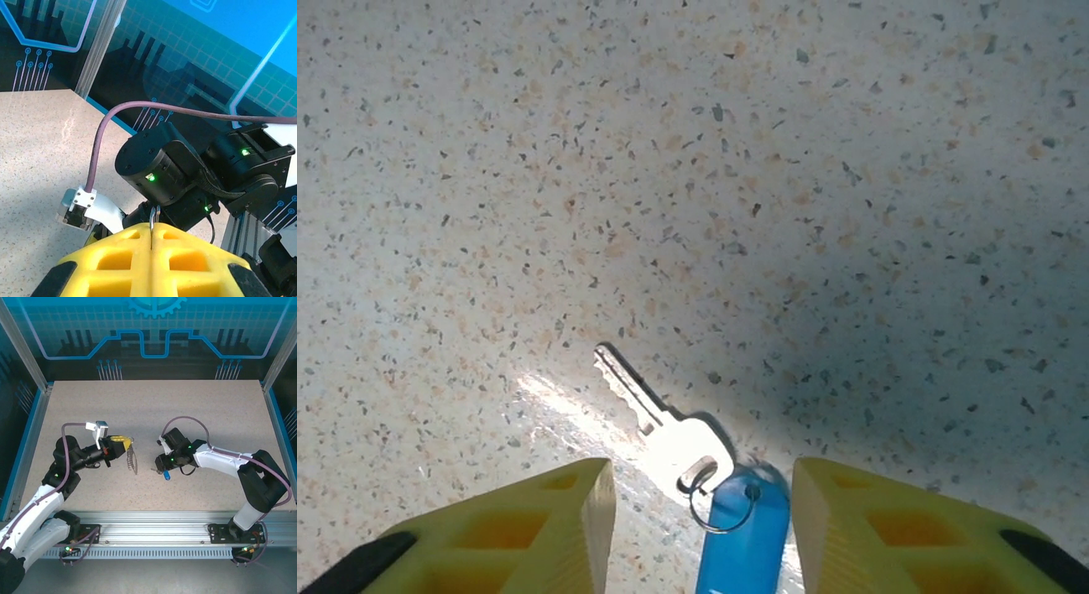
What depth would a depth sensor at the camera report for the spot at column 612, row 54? 14.3cm.
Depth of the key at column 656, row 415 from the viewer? 14.1cm.
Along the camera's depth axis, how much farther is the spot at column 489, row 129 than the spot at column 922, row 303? 3.4cm.
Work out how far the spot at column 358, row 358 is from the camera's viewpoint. 17.1cm.
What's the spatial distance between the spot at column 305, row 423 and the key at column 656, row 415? 14.0cm.
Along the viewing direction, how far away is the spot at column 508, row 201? 15.4cm.
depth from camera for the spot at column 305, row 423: 17.9cm.
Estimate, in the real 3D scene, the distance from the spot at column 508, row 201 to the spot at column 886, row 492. 13.4cm.
